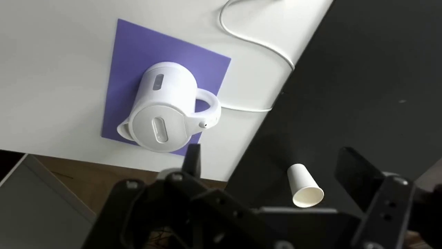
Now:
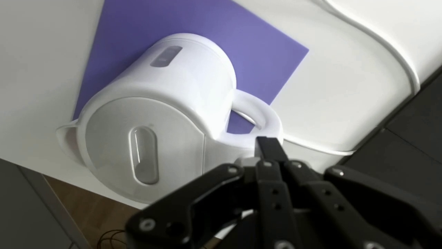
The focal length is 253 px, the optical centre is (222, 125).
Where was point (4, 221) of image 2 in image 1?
[39, 218]
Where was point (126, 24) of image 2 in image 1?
[127, 63]
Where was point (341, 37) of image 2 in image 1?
[246, 49]
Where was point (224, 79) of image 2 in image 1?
[188, 85]
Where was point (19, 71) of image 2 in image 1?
[66, 100]
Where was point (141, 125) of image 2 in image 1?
[156, 116]
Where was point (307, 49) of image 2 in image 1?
[230, 58]
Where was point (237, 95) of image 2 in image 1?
[198, 91]
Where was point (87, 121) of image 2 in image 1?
[132, 119]
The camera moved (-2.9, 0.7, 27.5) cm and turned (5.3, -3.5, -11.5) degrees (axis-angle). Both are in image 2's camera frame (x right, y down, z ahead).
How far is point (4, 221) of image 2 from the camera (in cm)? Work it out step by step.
Match in image 1: (39, 218)
Lens distortion: small
Corrected for the turn = (39, 218) rotated by (-5.3, 3.5, 11.5) degrees = (40, 204)
Shift in x = 40 - 4 = 36 px
Pixels from centre = 40 - 222 = -182 px
Depth = (focal length * move right - pixels from centre * move ahead) / shift = (253 * (-2.9) - (-182) * 27.5) / 36 = (-733.7 - (-5005)) / 36 = 4271.3 / 36 = 118.6 cm
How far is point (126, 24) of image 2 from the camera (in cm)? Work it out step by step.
Match in image 1: (127, 63)
Lens distortion: small
Corrected for the turn = (127, 63) rotated by (-5.3, 3.5, 11.5) degrees = (157, 73)
Shift in y = 73 - 24 = 49 px
Pixels from centre = 73 - 125 = -52 px
Depth = (focal length * move down - pixels from centre * move ahead) / shift = (253 * 0.7 - (-52) * 27.5) / 49 = (177.1 - (-1430)) / 49 = 1607.1 / 49 = 32.8 cm
